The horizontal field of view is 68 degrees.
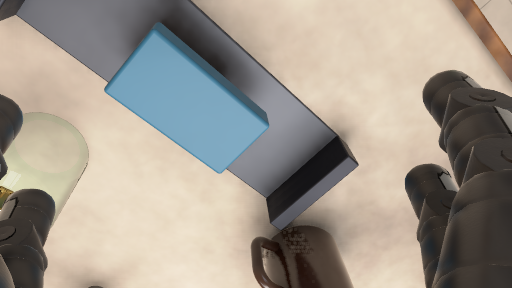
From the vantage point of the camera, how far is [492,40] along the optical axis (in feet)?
1.309

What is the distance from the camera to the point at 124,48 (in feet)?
1.027

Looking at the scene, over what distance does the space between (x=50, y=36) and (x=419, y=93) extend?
323mm

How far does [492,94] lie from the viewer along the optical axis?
105 millimetres

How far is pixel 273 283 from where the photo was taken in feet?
1.129

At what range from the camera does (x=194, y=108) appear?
0.280 meters

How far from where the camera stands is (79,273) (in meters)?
0.432

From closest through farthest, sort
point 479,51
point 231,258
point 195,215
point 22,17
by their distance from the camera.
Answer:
1. point 22,17
2. point 479,51
3. point 195,215
4. point 231,258

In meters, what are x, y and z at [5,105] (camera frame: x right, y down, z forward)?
(-0.076, -0.012, 0.116)

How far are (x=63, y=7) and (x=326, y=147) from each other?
0.830ft

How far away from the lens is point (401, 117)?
367mm

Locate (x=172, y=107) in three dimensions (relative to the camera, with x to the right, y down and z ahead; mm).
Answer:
(-61, -27, 278)

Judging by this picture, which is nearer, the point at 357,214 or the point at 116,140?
the point at 116,140

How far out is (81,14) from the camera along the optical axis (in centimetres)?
29.8

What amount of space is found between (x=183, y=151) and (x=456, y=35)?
26.6cm

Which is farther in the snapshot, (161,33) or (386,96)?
(386,96)

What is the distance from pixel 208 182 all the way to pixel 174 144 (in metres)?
0.054

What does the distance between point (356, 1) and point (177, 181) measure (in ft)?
0.766

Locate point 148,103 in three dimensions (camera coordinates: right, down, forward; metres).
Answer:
(-0.078, -0.029, 0.275)

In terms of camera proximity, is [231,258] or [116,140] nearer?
[116,140]

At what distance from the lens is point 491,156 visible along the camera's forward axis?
0.077m

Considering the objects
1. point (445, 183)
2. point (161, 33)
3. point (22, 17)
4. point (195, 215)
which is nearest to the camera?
point (445, 183)
